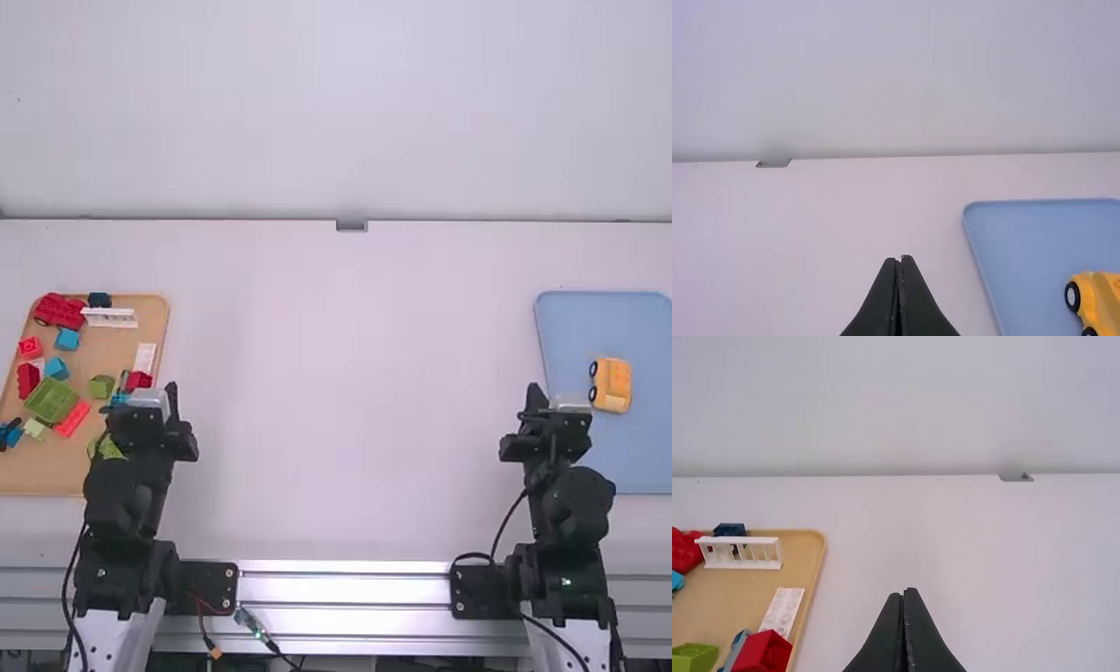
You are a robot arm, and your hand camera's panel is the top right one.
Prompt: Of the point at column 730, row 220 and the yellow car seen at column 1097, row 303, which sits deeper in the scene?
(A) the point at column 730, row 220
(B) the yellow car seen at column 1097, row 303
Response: A

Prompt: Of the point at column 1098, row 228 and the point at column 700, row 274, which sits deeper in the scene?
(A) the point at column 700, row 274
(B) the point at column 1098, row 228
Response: B

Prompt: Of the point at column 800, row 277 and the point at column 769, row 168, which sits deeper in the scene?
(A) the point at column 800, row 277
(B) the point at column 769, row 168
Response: B

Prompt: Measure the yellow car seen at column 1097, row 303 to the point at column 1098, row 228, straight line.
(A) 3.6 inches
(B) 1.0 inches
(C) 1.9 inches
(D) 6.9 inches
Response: D

